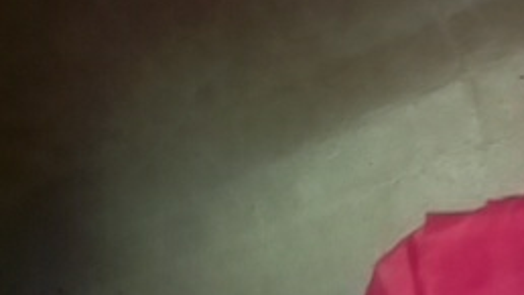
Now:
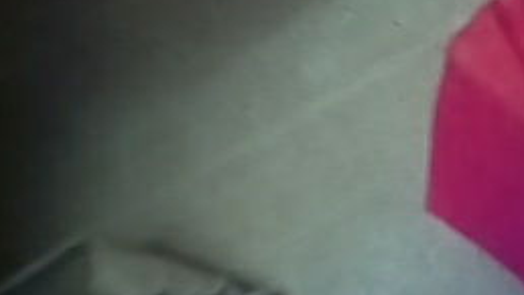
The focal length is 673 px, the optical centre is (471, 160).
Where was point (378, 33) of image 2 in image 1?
[355, 170]
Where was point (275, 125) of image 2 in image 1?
[271, 226]
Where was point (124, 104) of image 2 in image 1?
[166, 194]
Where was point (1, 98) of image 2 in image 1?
[77, 178]
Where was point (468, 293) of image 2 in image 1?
out of view
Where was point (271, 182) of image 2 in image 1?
[262, 267]
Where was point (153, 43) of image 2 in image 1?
[193, 154]
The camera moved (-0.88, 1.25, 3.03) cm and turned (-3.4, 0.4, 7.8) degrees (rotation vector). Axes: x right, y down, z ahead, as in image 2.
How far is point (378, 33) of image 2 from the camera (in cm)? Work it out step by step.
In image 1: (355, 170)
Lens distortion: small
Corrected for the turn = (355, 170) rotated by (3.4, -0.4, -7.8) degrees = (350, 146)
Shift in y = 146 - 33 = 113 px
Pixels from centre = 146 - 160 = -14 px
Depth = (focal length * move down - pixels from centre * move ahead) / shift = (673 * 1.25 - (-14) * 3.03) / 113 = (841.25 - (-42.42)) / 113 = 883.67 / 113 = 7.8 cm
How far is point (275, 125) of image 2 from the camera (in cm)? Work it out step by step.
In image 1: (271, 226)
Lens distortion: small
Corrected for the turn = (271, 226) rotated by (3.4, -0.4, -7.8) degrees = (275, 213)
Shift in y = 213 - 125 = 88 px
Pixels from centre = 213 - 160 = 53 px
Depth = (focal length * move down - pixels from centre * move ahead) / shift = (673 * 1.25 - 53 * 3.03) / 88 = (841.25 - 160.59) / 88 = 680.66 / 88 = 7.7 cm
